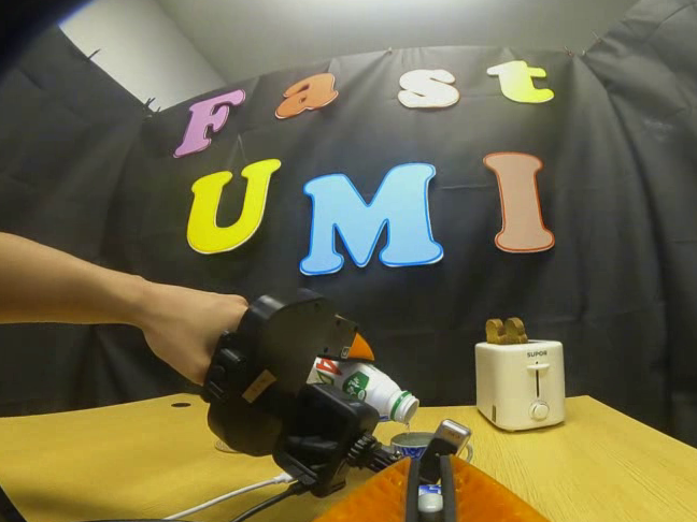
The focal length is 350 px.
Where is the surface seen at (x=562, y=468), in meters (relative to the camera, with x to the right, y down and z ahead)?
(0.231, 0.261, 0.258)

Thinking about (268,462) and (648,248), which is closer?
(268,462)

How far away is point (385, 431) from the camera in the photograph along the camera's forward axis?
1.740 ft

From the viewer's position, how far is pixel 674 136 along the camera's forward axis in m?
0.488

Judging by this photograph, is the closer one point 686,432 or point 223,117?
point 686,432

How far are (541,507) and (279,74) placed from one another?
5.309 feet

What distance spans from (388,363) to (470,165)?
0.608m

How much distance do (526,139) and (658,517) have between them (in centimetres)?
98.1

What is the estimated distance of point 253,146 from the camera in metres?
1.069

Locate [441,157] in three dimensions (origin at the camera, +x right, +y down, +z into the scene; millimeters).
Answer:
(235, -326, 865)

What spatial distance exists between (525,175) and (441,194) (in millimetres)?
232

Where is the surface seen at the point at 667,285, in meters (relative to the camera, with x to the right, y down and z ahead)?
(0.649, 0.025, 0.477)

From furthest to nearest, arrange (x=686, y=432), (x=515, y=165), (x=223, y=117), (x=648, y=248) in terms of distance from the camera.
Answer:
1. (x=223, y=117)
2. (x=515, y=165)
3. (x=648, y=248)
4. (x=686, y=432)

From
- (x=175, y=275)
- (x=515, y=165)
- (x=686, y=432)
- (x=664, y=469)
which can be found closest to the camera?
(x=664, y=469)

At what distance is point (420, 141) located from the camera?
2.967 feet

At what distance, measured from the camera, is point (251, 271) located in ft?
2.963

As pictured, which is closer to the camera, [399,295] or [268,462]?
[268,462]

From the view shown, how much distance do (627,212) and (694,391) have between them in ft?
1.619

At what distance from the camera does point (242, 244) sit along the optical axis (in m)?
0.929

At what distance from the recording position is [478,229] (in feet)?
2.528

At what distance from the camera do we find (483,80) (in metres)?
0.940

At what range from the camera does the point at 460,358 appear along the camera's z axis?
707 mm

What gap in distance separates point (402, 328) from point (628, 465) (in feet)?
1.915
